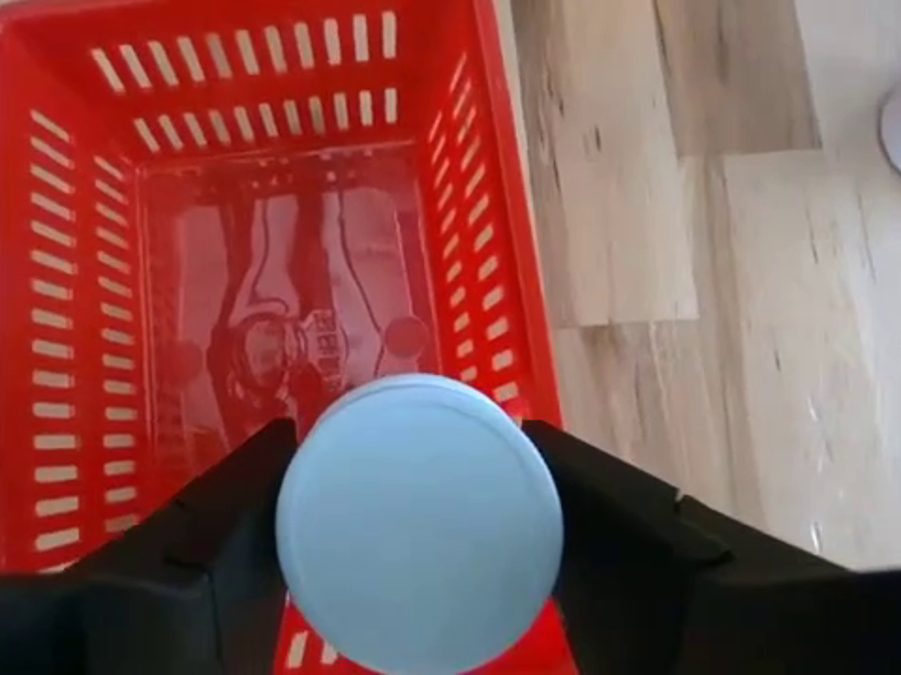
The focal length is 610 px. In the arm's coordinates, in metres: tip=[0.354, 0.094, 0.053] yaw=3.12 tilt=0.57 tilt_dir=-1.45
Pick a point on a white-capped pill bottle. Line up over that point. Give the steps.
White-capped pill bottle: pixel (419, 520)
Where the gripper would land: (419, 440)
Error right in the image: about 0.000 m
Error up in the image: about -0.011 m
Image right, in the arm's axes = (cos(yaw), sin(yaw)) = (cos(3.12), sin(3.12)) = (-1.000, 0.022)
Image up, in the arm's axes = (-sin(yaw), cos(yaw)) = (-0.022, -1.000)
Move = error right * image right + error up * image up = 0.000 * (-1.000, 0.022) + (-0.011) * (-0.022, -1.000) = (0.000, 0.011) m
Goal = tip + move = (0.354, 0.094) + (0.000, 0.011) = (0.354, 0.105) m
Length of the move = sqrt(0.000^2 + 0.011^2) = 0.011 m
Lined up before moving (within 0.02 m)? 0.011 < 0.02, so yes
